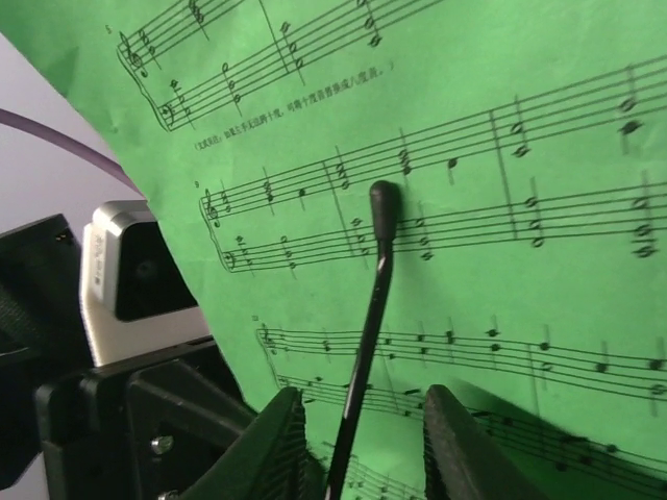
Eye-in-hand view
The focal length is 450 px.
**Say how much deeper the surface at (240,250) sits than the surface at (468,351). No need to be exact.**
0.04 m.

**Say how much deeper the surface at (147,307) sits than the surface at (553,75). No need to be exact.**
0.12 m.

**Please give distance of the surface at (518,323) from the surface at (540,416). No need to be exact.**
0.02 m.

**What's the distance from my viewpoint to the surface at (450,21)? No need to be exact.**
0.07 m.

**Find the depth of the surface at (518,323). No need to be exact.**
0.08 m.

